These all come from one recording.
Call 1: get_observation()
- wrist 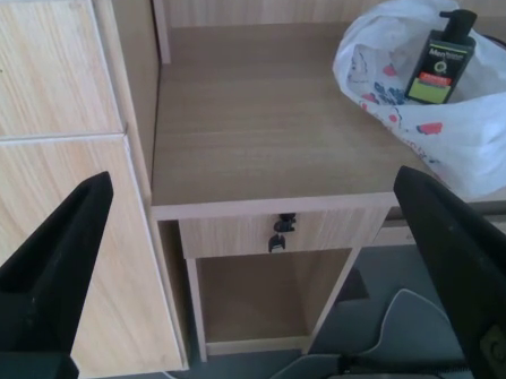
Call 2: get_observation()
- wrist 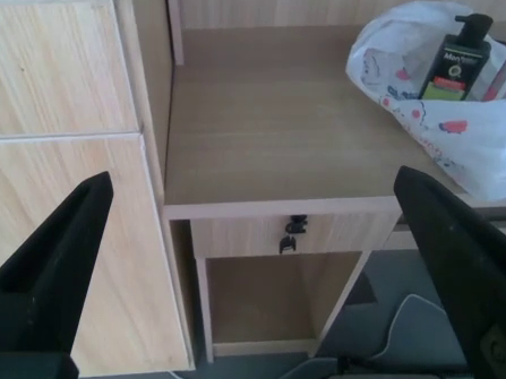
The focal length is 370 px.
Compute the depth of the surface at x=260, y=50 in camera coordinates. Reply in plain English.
Roughly 71.4 centimetres from the viewpoint.
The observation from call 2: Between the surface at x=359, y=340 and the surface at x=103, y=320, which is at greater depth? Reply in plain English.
I think the surface at x=359, y=340.
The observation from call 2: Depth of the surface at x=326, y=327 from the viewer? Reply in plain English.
The depth is 87.0 centimetres.
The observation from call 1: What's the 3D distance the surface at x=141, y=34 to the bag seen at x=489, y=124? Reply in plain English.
approx 41.6 centimetres
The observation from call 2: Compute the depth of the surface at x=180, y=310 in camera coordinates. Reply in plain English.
The camera is 68.4 centimetres from the surface at x=180, y=310.
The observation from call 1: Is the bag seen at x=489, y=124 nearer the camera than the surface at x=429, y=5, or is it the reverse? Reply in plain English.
The bag seen at x=489, y=124 is the nearer one.
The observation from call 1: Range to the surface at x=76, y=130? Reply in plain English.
Estimated at 35.0 centimetres.
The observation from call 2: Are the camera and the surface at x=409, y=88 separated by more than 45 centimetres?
yes
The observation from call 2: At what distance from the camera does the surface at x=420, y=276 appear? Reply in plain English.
Maybe 121.1 centimetres.
